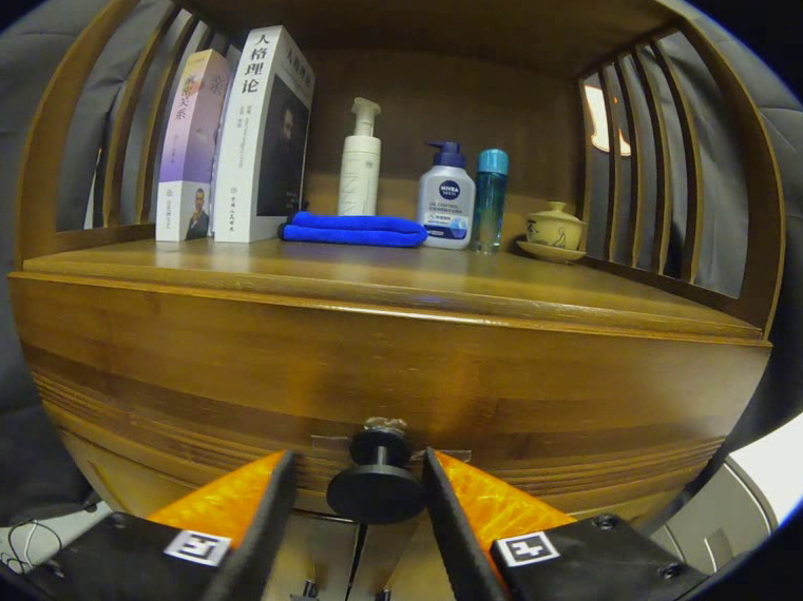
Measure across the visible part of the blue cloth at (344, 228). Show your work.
Physical size ≈ 13.7 cm
Edges: (283, 225), (426, 233)
Size in pixels = √((426 - 283)² + (233 - 225)²) = 143 px
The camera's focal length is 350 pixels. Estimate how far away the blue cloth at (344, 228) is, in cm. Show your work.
Distance from the camera = focal length × physical size / size in pixels = 350 × 13.7 / 143 = 33.5 cm
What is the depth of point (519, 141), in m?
0.410
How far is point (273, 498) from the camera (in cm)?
9.7
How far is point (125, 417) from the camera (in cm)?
15.6
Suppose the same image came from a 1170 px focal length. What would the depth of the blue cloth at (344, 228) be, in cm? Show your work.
Distance from the camera = focal length × physical size / size in pixels = 1170 × 13.7 / 143 = 112.1 cm
